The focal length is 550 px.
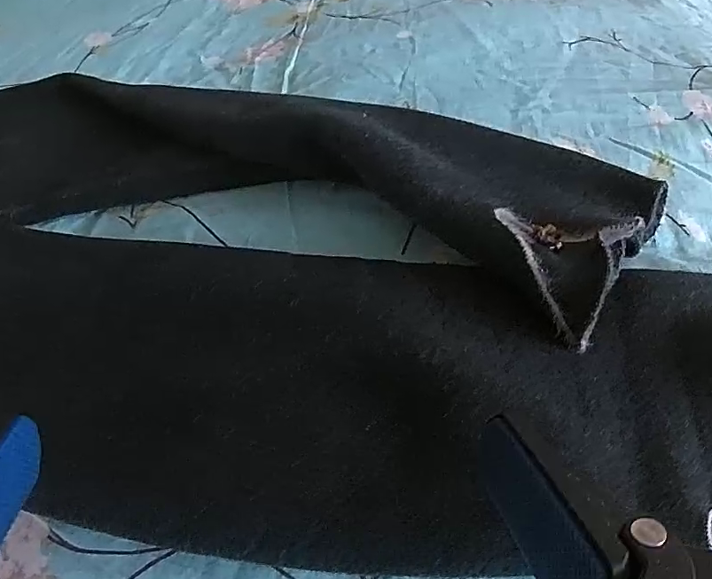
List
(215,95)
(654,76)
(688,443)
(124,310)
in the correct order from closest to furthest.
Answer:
(688,443) → (124,310) → (215,95) → (654,76)

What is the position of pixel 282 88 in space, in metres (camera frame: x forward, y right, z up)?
(0.340, -0.046, 0.132)

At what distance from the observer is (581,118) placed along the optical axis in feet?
0.928

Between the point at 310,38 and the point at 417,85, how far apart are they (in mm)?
118

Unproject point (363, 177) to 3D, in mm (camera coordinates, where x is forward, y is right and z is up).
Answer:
(221, 3, 46)

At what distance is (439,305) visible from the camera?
0.185 metres

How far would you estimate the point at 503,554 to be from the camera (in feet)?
0.422

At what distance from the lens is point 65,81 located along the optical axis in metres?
0.338

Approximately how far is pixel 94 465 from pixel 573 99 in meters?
0.309

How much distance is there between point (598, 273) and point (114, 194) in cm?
24.3

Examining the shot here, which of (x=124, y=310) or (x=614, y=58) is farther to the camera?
(x=614, y=58)

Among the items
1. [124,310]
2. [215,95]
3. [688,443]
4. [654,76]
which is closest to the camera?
[688,443]

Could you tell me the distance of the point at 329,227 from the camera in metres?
0.235

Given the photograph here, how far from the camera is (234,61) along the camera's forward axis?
380 millimetres

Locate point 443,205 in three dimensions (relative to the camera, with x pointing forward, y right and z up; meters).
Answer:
(0.193, 0.032, 0.030)

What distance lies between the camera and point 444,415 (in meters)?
0.156

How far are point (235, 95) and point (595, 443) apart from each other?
9.45 inches

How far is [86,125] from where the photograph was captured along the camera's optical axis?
313 mm

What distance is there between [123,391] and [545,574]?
147 millimetres

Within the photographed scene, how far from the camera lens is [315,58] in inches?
14.18

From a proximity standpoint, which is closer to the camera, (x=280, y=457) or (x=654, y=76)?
(x=280, y=457)

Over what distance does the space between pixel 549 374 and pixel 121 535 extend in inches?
5.46

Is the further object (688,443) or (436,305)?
(436,305)
